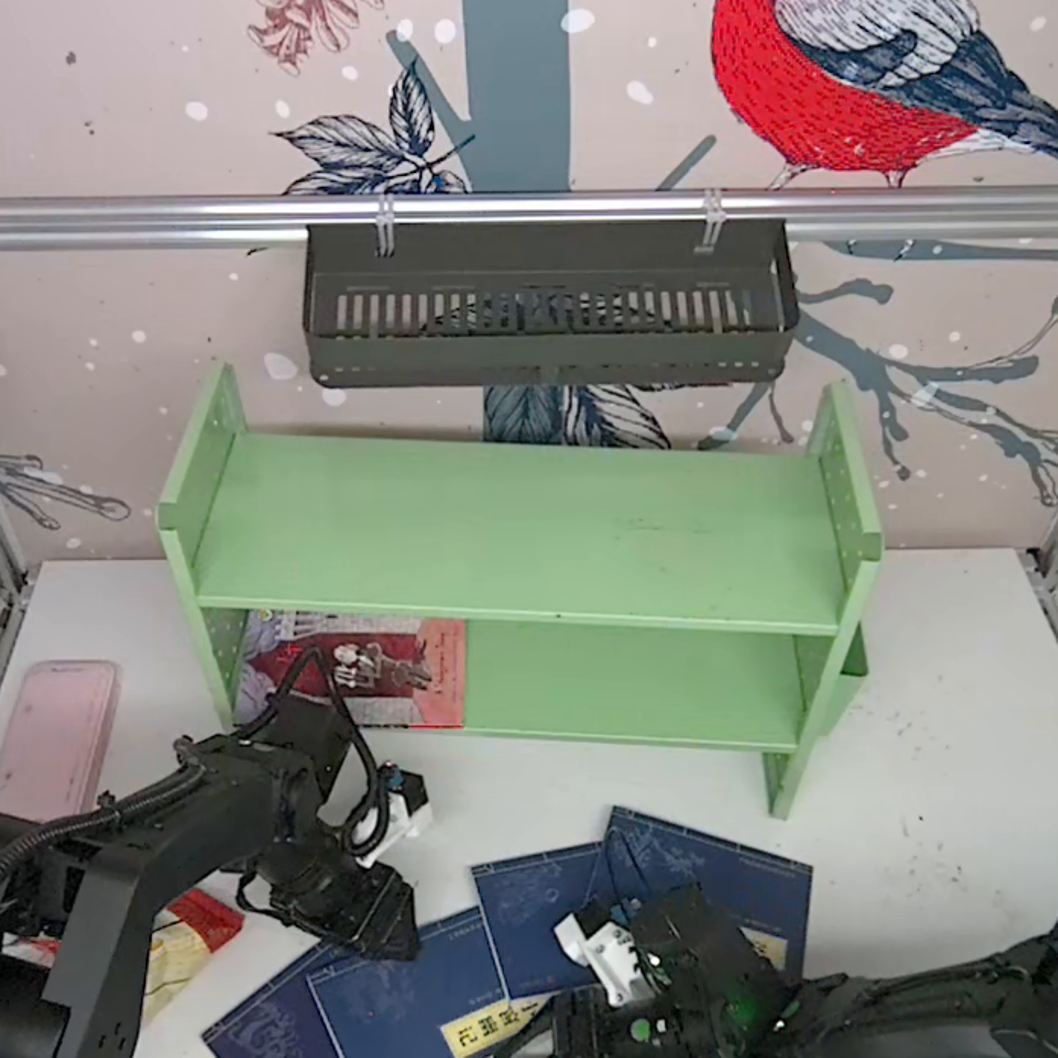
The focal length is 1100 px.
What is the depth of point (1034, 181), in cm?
94.2
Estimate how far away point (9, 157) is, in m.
0.921
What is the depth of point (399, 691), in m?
0.952
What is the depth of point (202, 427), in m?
0.837
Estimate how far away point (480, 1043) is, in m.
0.869
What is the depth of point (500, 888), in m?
0.954
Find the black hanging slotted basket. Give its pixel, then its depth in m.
(387, 301), 0.953 m
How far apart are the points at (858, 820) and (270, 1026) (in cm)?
55.5
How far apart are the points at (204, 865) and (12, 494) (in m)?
0.730
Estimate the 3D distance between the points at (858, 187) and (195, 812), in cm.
76.9
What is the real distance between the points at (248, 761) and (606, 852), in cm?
38.1
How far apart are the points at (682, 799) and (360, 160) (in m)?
0.634
